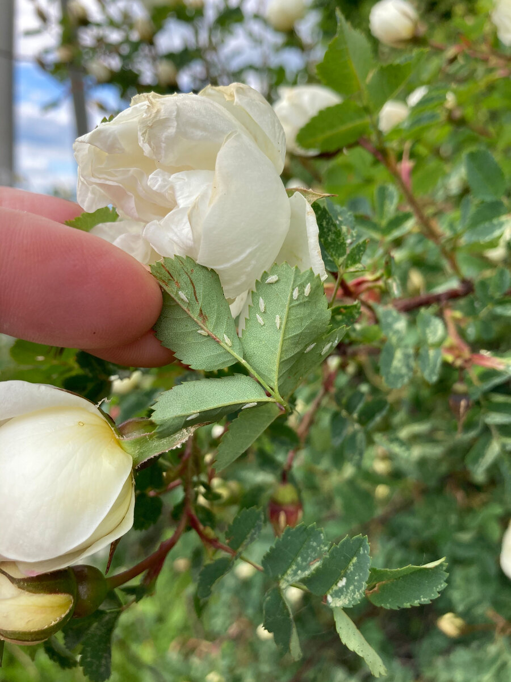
**Could you estimate how far the serrated green leaflet at (x=284, y=324) is from the camera? No need to be exact.**
9cm

**What gripper opening do I need for the serrated green leaflet at (x=284, y=324)? No need to be exact.**
1cm

**Would you mind estimating how wide the white rose flower at (x=203, y=181) is? No need to be exact.**
4cm

**Checking: how far is the rose bud with green sepals at (x=285, y=508) from my camera right now? No need to be exact.**
14cm

